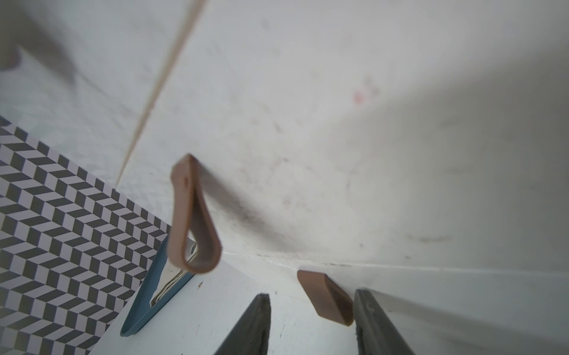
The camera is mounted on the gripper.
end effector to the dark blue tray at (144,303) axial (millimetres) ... 171
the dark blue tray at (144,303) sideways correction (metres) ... 0.289 to the left
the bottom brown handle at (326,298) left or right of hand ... right
